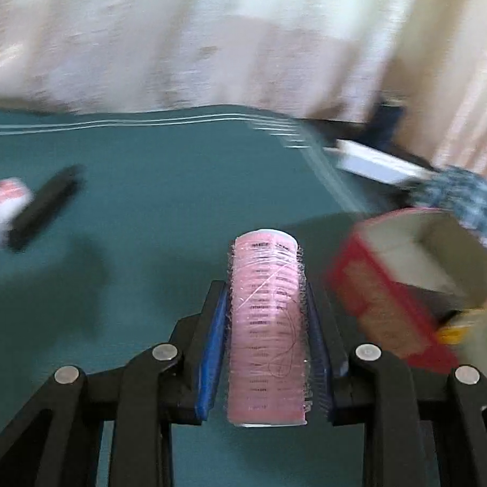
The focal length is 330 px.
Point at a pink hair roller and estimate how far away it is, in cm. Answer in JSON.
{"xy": [266, 394], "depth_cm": 8.5}
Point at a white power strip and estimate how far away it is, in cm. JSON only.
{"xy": [362, 160], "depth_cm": 47.4}
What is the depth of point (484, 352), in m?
0.164
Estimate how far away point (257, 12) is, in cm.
40.6
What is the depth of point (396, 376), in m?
0.066
